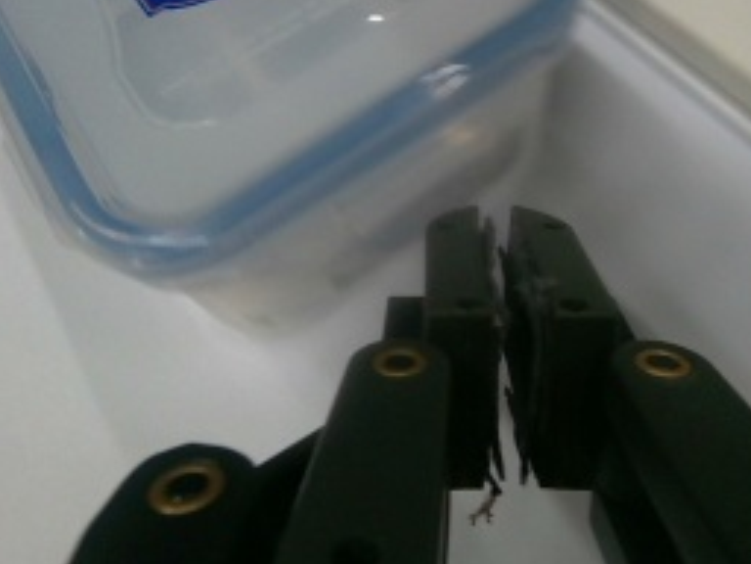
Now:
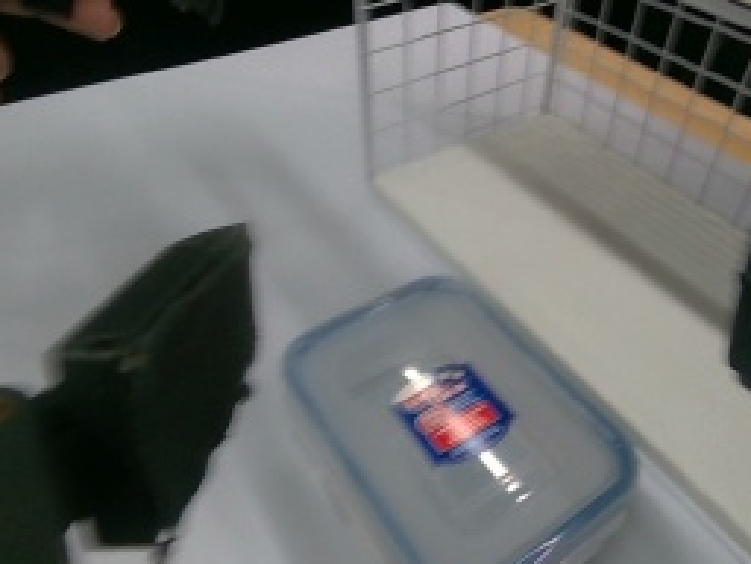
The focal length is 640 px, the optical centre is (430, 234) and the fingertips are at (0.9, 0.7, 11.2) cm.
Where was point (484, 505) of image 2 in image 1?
[238, 69]
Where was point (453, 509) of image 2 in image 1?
[172, 82]
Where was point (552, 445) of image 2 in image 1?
out of view
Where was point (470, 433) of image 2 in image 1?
out of view
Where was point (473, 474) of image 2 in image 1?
[225, 19]
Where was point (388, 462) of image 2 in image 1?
[63, 18]
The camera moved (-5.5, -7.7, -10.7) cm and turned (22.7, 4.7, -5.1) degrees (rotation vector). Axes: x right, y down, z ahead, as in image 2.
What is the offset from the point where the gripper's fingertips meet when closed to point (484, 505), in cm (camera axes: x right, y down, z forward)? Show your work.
Same point in image 1: (238, 69)
Lens distortion: small
With the camera's turn undone = (238, 69) rotated by (-22.7, -4.7, 5.1) degrees = (189, 307)
Parallax in x = 189 - 484 = -295 px
Pixels from centre = 189 - 430 = -241 px
Depth = (focal length * move right - pixels from centre * move ahead) / parallax = (640 * (-5.5) - (-241) * (-10.7)) / (-295) = (-3520 - 2578.7) / (-295) = -6098.7 / (-295) = 20.7 cm
Right of the camera = (x - centre x) * depth / focal length = (484 - 430) * 20.7 / 640 = 1.7 cm
Down from the camera = (y - centre y) * depth / focal length = (505 - 234) * 20.7 / 640 = 8.8 cm
Offset = (right, down, depth) - fingertips = (1.7, 8.8, 20.7) - (0.9, 0.7, 11.2) = (0.8, 8.1, 9.5) cm
Between the fingers? no
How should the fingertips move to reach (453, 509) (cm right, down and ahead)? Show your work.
Same point in image 1: (172, 82)
Lens distortion: small
With the camera's turn undone = (172, 82) rotated by (-22.7, -4.7, 5.1) degrees = (118, 313)
Parallax in x = 118 - 453 = -335 px
Pixels from centre = 118 - 430 = -312 px
Depth = (focal length * move right - pixels from centre * move ahead) / parallax = (640 * (-5.5) - (-312) * (-10.7)) / (-335) = (-3520 - 3338.4) / (-335) = -6858.4 / (-335) = 20.5 cm
Right of the camera = (x - centre x) * depth / focal length = (453 - 430) * 20.5 / 640 = 0.7 cm
Down from the camera = (y - centre y) * depth / focal length = (509 - 234) * 20.5 / 640 = 8.8 cm
Offset = (right, down, depth) - fingertips = (0.7, 8.8, 20.5) - (0.9, 0.7, 11.2) = (-0.2, 8.1, 9.3) cm
Between the fingers? no
